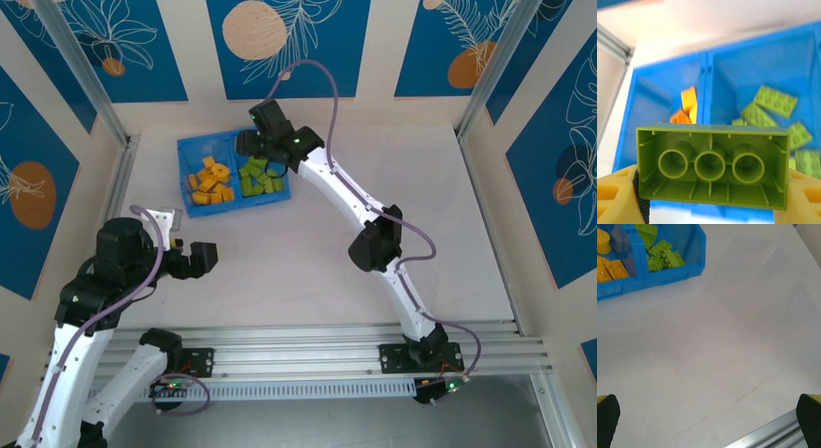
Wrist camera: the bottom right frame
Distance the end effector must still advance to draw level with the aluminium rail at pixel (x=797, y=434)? 20.4 cm
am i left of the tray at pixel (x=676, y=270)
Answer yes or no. no
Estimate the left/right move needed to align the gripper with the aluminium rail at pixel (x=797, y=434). 20.6 cm to the right
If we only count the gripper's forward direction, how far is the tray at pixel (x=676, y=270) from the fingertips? 34.5 cm
